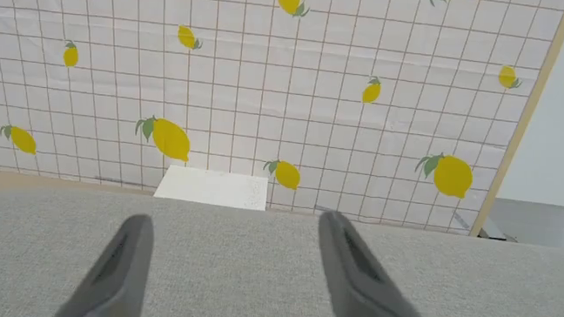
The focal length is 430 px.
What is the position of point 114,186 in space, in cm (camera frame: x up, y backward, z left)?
(-6.3, -94.5, 38.9)

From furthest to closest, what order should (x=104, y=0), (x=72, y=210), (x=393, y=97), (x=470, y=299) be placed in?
(x=393, y=97)
(x=104, y=0)
(x=72, y=210)
(x=470, y=299)

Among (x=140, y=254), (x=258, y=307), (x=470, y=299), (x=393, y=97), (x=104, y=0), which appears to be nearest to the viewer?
(x=140, y=254)

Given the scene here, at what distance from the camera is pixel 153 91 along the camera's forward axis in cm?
85.0

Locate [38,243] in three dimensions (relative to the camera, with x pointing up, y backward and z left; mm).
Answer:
(-68, -316, 197)

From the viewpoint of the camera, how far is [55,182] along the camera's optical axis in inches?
37.04

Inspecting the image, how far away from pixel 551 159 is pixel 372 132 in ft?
1.67

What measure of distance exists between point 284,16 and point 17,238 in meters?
0.61

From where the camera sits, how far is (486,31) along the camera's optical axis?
82.1cm

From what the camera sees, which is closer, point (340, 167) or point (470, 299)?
point (470, 299)

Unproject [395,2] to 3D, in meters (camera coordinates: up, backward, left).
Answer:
(0.269, -0.796, -0.192)

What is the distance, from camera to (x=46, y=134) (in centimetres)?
89.1

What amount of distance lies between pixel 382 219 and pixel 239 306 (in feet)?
2.43

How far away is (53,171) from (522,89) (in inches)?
38.97

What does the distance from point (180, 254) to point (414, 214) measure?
29.49 inches

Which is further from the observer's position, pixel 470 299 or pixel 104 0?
pixel 104 0

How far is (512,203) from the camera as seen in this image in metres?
1.20

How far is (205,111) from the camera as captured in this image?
87.0cm

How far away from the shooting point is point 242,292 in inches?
11.57

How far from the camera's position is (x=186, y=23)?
79.7cm

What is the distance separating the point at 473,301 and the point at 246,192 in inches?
23.05

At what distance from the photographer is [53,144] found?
0.90 metres

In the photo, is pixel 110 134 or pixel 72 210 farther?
pixel 110 134
